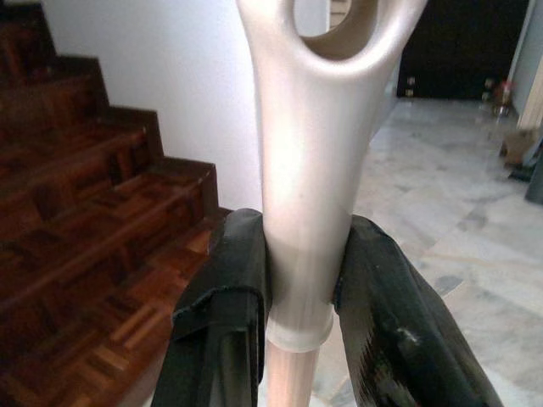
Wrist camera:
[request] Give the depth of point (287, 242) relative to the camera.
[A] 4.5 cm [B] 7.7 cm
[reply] B
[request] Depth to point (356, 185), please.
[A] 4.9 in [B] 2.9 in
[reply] B
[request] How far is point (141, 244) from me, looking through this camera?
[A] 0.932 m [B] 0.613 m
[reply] A
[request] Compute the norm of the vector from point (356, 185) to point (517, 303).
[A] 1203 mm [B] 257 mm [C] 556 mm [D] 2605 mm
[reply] A
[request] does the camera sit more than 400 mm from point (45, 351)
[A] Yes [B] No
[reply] A
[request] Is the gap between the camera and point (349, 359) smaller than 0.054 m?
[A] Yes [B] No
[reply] B
